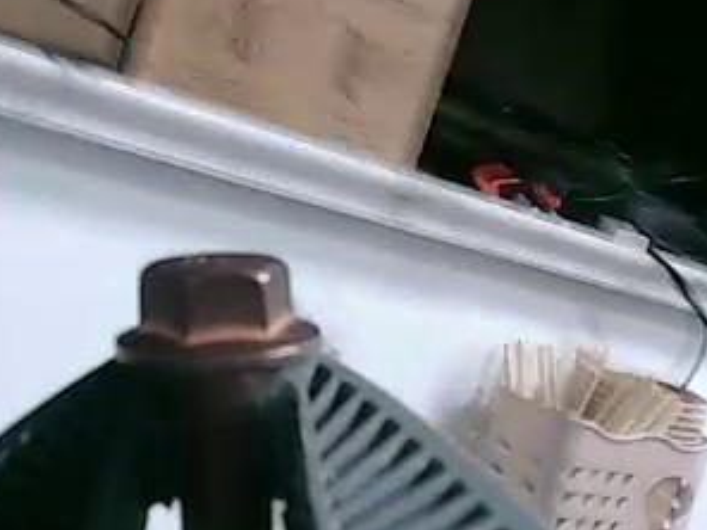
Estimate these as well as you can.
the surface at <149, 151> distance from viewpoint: 51.5 cm
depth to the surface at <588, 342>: 76.5 cm
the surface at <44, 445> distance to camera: 10.5 cm
